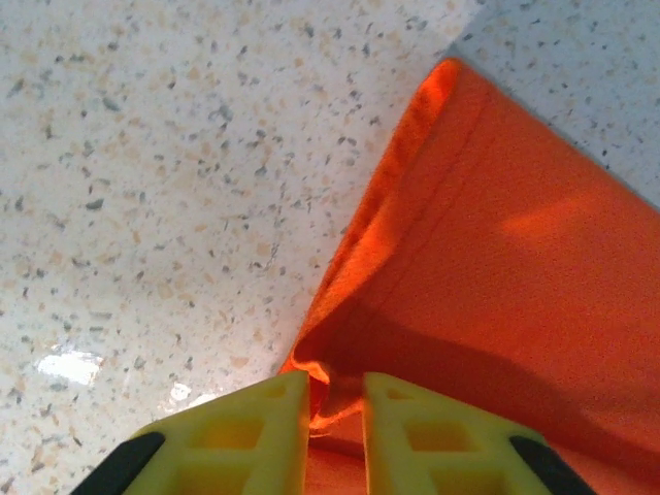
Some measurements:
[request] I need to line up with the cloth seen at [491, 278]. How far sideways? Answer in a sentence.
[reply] It's 5.0cm to the right.
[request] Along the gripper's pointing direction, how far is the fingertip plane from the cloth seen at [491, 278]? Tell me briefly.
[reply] About 4.4cm, forward only.
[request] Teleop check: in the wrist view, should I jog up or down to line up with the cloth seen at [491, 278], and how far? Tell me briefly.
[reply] About 0.5cm up.
